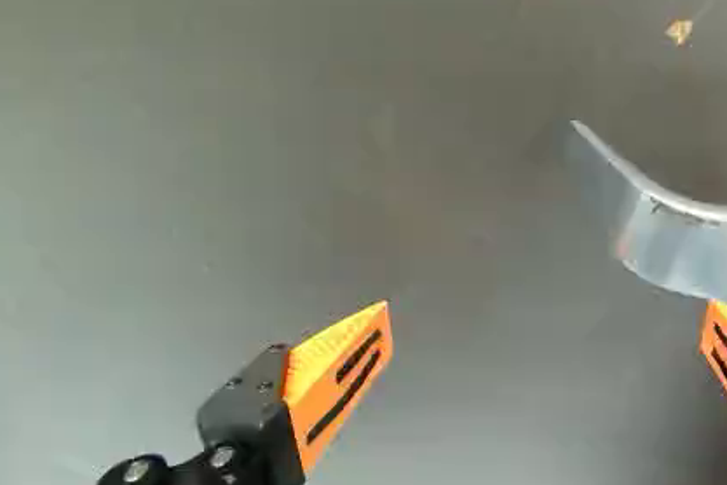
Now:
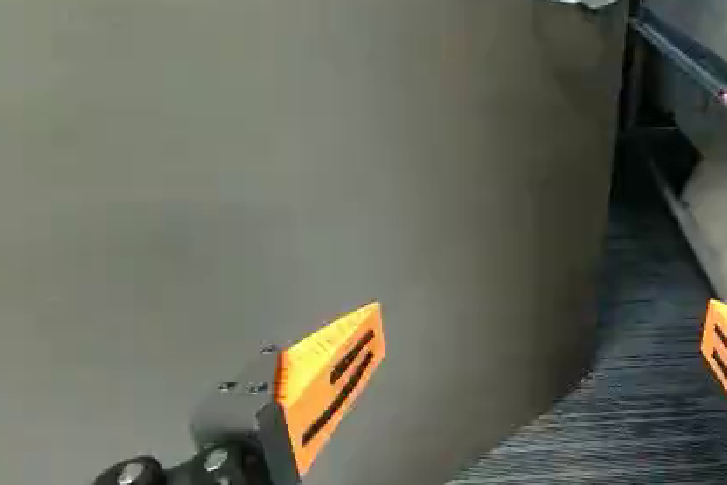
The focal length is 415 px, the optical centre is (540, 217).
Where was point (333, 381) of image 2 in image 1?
on the gripper
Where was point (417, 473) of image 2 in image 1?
hidden
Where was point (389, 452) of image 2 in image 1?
hidden
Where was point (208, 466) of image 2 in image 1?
on the gripper
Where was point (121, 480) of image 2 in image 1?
on the gripper
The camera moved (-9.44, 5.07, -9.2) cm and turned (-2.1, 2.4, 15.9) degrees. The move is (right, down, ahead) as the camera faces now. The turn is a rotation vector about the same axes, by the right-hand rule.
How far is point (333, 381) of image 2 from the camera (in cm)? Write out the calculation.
In image 1: it moves with the camera, so can't triangulate
Depth by eye ≈ 14.1 cm
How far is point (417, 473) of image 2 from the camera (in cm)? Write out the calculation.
In image 1: hidden, so can't triangulate
Depth by eye ≈ 87.7 cm
